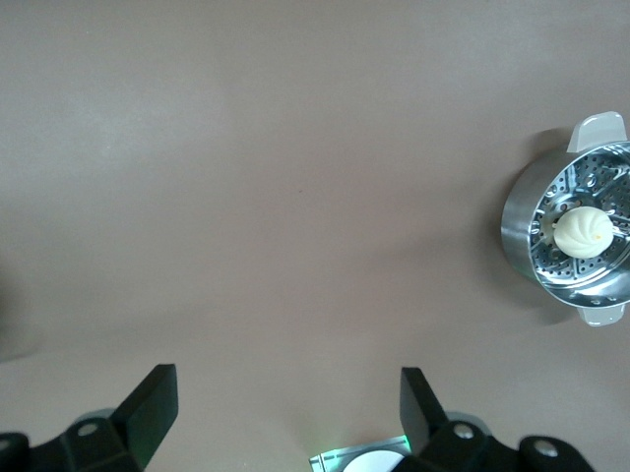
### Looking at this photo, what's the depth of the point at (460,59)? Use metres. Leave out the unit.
0.525

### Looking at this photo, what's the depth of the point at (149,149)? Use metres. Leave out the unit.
0.539

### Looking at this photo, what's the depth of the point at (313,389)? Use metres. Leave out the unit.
0.651

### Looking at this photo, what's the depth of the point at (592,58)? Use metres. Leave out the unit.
0.532

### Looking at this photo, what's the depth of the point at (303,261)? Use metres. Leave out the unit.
0.592

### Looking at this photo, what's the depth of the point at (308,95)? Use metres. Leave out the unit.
0.530

